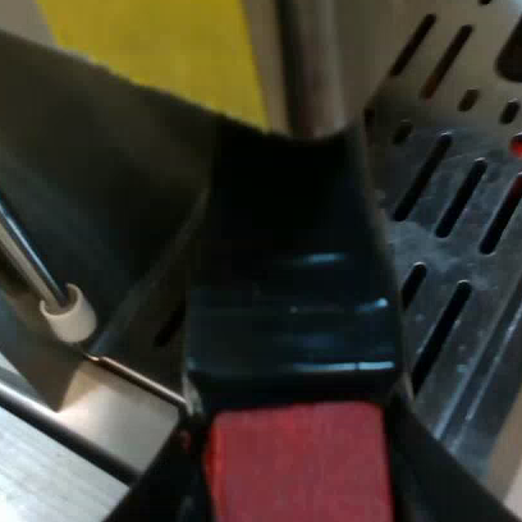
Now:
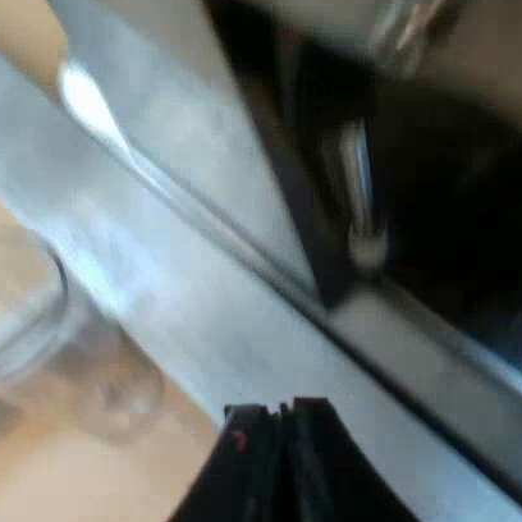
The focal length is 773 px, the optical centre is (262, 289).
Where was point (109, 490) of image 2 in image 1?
out of view
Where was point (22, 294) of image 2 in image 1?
out of view
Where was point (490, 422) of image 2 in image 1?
hidden
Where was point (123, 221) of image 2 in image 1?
out of view
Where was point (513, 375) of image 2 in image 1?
hidden
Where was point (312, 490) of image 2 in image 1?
on the gripper
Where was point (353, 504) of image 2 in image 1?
on the gripper
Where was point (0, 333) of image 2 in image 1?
out of view
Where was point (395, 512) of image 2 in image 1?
on the gripper
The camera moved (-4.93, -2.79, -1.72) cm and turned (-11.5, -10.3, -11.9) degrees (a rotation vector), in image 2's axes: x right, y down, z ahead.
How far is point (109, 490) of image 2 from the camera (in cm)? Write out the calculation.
In image 1: out of view, so can't triangulate
Estimated depth: about 31.7 cm
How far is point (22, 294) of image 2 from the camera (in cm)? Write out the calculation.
In image 1: out of view, so can't triangulate
Estimated depth: about 25.2 cm
